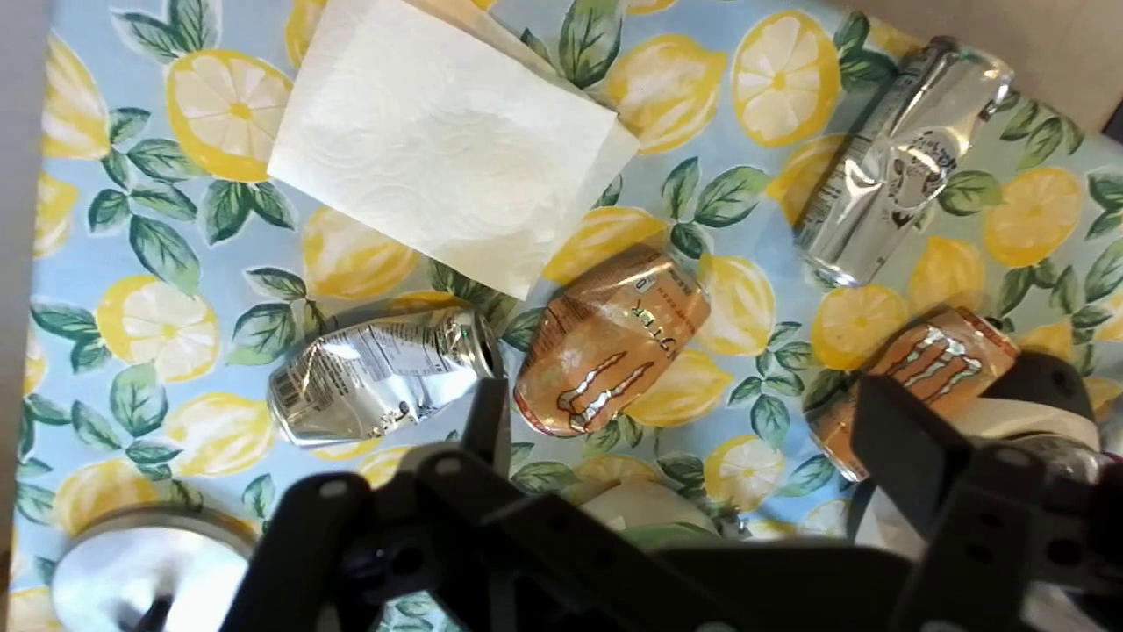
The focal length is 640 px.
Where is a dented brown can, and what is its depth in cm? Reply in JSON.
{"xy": [611, 342], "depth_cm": 42.3}
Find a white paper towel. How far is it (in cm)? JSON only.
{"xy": [447, 150], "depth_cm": 40.5}
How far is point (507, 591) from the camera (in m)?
0.097
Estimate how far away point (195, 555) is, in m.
0.482
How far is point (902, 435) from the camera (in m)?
0.138
